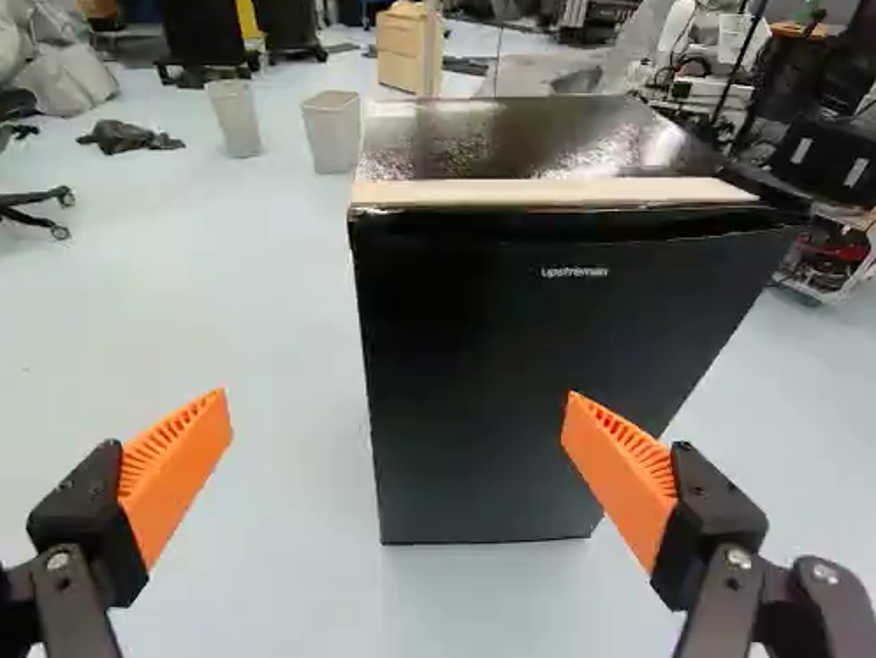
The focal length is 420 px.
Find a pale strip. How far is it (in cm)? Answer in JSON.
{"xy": [554, 192], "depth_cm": 44.2}
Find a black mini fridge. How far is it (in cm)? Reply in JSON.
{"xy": [525, 333], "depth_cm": 49.9}
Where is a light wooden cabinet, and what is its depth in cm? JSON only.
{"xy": [408, 51], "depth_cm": 330.2}
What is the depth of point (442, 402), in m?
0.58
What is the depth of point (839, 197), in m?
1.27
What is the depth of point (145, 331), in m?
1.39
